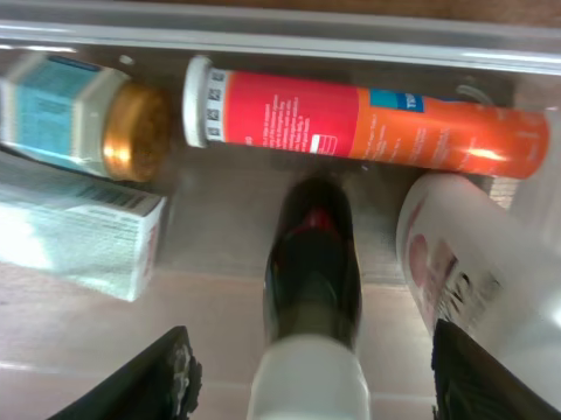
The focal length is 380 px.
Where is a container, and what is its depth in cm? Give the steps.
Location: (83, 120)
Edges: (68, 168), (94, 64)
Span in pixels = √((94 − 68)² + (168 − 64)²) = 107 px
Physical span ≈ 4.1 cm
Depth = focal length × physical span / span in pixels = 380 × 4.1 / 107 = 14.6 cm
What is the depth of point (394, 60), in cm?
16.1
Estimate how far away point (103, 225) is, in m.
0.159
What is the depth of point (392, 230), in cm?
19.2
